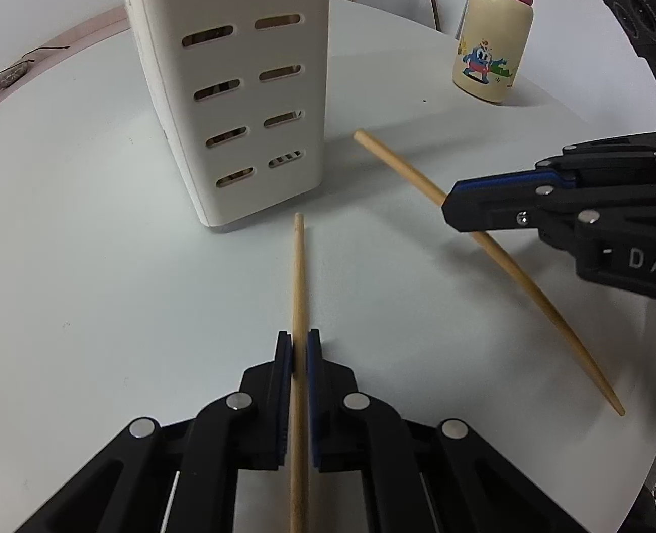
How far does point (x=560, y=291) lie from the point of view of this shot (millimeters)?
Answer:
163 millimeters
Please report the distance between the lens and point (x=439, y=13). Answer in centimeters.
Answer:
140.2 centimeters
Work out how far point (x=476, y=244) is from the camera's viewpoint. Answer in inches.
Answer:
7.0 inches
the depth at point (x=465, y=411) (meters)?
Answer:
0.126 meters
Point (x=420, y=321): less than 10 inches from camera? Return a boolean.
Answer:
true
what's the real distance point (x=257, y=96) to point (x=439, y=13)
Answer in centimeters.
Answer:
215.4 centimeters
